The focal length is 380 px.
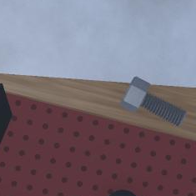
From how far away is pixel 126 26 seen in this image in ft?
1.083

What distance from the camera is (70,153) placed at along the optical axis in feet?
3.293

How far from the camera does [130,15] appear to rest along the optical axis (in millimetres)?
329

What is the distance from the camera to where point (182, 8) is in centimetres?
32.2

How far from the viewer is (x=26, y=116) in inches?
39.66

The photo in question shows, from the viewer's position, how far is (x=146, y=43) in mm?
330
